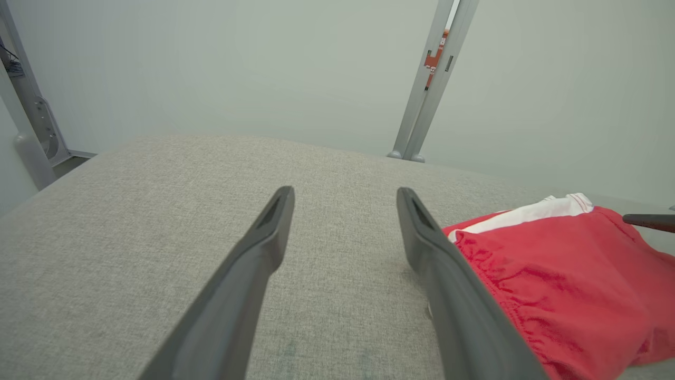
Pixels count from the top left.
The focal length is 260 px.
1. Distance of the spot at pixel 272,74 relative to the spot at pixel 378,59 in mm?
About 254 millimetres apart.
2. Does the spot at pixel 60,107 or the spot at pixel 378,59 sit farther from the camera?
The spot at pixel 60,107 is the more distant one.
3. Tell me the distance from the camera to the spot at pixel 272,74. Measure in mm.
Looks like 621 millimetres.
4. Who is nearer to the camera, the spot at pixel 272,129 or the spot at pixel 334,205?
Going with the spot at pixel 334,205.
5. Camera-to-spot at pixel 241,301 range in mm?
The depth is 62 millimetres.
6. From the spot at pixel 60,107, how far is the spot at pixel 272,129 in mm?
614 millimetres
7. What distance is the spot at pixel 250,88 from the camera at in mm?
Estimated at 642 millimetres.
